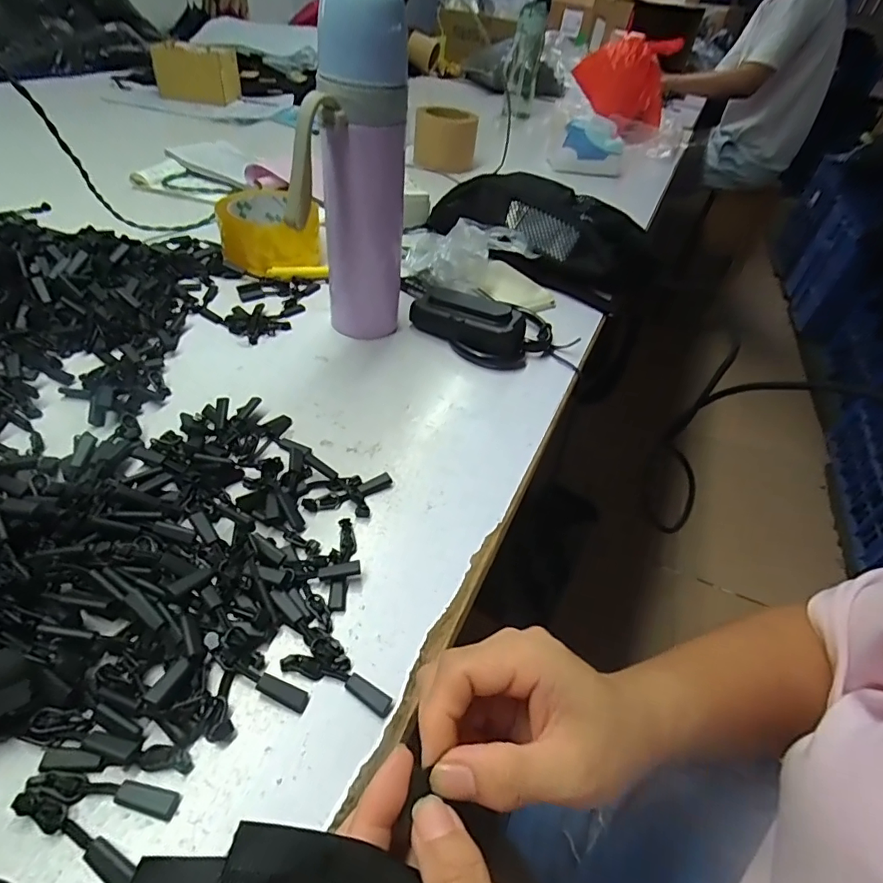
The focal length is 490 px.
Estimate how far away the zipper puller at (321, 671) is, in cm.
24.3
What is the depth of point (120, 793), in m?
0.200
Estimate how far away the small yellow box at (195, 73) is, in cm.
99.0
